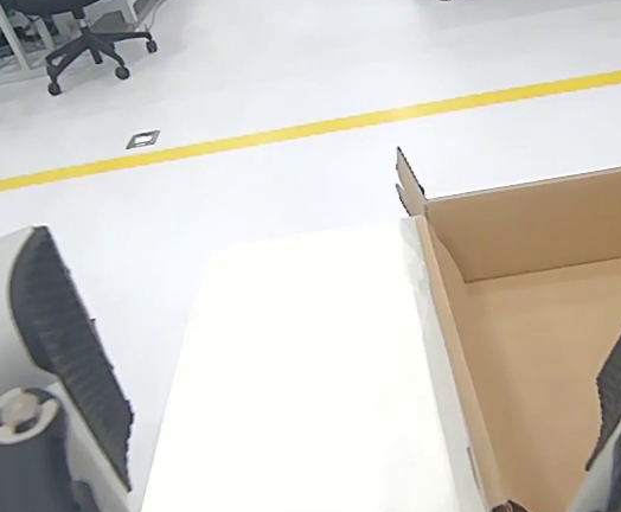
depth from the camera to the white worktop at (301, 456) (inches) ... 13.4
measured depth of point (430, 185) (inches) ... 67.2
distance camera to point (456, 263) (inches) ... 16.3
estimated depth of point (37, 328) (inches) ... 3.7
